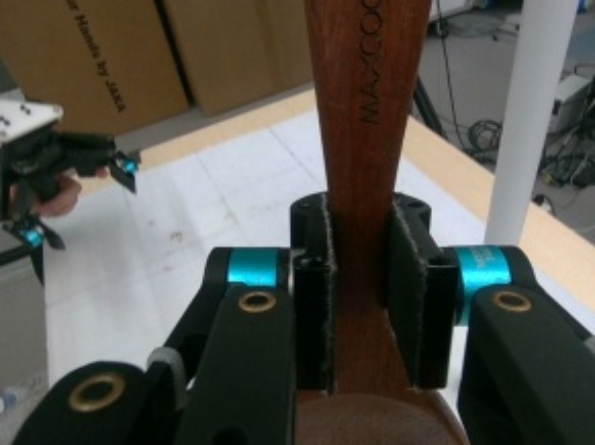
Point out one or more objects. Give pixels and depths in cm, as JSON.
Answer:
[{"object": "handle", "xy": [369, 62], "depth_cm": 7.4}]

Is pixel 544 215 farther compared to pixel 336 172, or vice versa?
pixel 544 215

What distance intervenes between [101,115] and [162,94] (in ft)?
0.89

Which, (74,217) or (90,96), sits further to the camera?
(90,96)

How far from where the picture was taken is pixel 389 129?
0.264 ft

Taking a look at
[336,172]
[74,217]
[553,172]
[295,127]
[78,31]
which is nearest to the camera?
[336,172]

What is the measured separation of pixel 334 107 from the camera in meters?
0.08

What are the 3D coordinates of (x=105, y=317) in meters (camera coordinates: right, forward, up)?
(-0.215, 0.506, -0.106)

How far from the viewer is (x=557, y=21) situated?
0.536 ft

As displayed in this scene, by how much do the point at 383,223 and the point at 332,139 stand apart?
0.86 inches

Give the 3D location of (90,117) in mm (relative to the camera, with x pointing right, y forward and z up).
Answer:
(-874, 1894, 448)

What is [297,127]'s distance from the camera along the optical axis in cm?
72.8

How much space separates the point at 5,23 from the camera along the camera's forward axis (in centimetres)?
156.3

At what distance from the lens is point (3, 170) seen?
1.461ft

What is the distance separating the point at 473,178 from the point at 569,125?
127.1 cm

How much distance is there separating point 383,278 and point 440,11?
257.9 centimetres

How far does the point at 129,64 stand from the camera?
1.84 meters

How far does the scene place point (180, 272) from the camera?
0.54 meters
